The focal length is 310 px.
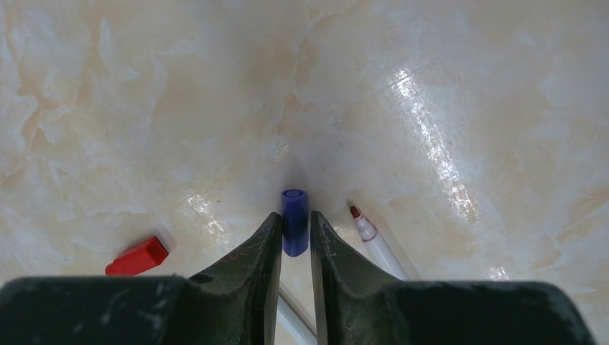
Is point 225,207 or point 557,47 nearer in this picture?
point 557,47

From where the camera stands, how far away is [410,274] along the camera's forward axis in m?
0.156

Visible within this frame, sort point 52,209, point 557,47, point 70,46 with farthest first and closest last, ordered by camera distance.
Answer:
point 52,209, point 70,46, point 557,47

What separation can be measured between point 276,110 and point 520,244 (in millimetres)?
129

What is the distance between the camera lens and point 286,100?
0.440 feet

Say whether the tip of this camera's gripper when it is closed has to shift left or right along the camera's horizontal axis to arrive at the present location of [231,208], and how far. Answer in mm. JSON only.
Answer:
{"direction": "left", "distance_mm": 33}

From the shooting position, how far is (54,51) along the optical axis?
0.138 meters

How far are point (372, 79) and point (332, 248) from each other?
2.80 inches

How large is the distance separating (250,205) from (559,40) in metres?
0.144

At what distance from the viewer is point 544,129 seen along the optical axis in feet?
0.412

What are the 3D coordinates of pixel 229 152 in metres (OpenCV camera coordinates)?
(-0.035, -0.010, 0.145)

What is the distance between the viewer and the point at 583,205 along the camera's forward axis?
135 millimetres

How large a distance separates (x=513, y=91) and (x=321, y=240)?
9.7 cm

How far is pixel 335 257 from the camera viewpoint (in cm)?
9.0

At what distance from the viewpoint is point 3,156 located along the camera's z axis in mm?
161

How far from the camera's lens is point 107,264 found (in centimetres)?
17.9

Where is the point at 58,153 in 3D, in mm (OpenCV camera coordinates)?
(-126, -11, 156)

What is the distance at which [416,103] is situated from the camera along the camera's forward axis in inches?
5.04

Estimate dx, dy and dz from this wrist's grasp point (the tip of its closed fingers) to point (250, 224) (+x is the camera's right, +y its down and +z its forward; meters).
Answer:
(-0.023, 0.005, 0.009)

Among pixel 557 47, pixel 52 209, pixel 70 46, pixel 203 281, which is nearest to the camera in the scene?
pixel 203 281

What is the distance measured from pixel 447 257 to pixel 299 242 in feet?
0.239

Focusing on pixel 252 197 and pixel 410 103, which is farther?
pixel 252 197

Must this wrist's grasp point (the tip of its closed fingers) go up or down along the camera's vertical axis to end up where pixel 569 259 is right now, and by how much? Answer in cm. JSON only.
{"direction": "down", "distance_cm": 2.0}

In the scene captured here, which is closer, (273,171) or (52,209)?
(273,171)

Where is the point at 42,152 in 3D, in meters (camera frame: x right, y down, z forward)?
(-0.135, -0.012, 0.157)

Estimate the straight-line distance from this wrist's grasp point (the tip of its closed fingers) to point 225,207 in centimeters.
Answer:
3.6

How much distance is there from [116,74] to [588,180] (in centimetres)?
21.1
